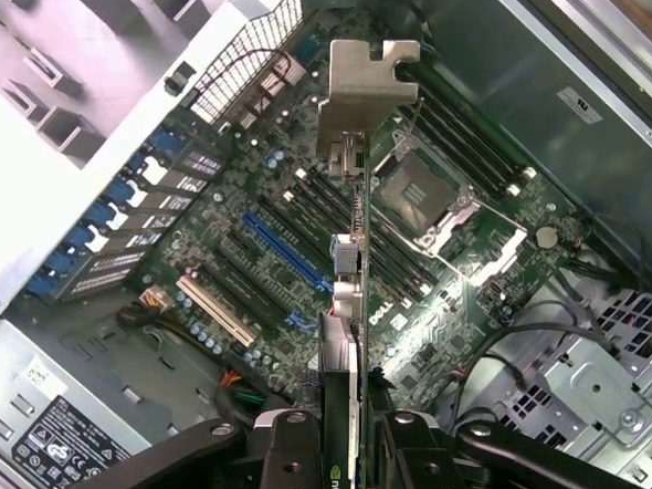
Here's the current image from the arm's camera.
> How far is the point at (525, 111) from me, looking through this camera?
0.334 m
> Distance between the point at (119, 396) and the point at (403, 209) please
0.266 m
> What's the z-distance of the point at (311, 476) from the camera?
0.085 m
